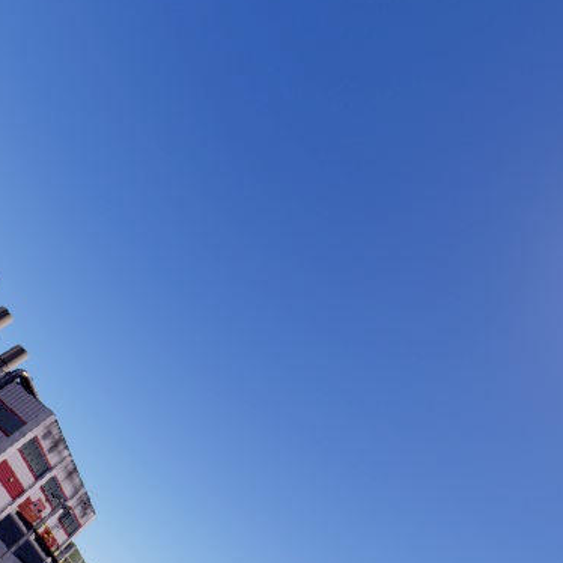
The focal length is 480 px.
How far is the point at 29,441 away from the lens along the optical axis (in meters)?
42.7

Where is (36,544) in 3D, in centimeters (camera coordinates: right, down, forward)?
(-2903, 3100, 5069)

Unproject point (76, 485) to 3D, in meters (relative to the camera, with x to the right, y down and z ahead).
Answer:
(-24.71, 24.39, 52.45)

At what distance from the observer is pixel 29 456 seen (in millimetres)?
43605

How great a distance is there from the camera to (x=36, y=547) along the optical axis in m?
51.0

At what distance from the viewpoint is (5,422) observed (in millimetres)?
42488

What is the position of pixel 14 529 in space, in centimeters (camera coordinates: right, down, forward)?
(-2877, 2653, 4602)

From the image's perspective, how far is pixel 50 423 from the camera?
4407 cm

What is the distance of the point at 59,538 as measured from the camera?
54280mm

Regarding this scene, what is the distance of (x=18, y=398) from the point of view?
146 feet

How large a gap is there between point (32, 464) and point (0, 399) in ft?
23.7

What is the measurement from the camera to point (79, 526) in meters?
57.0

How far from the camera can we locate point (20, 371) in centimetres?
4513
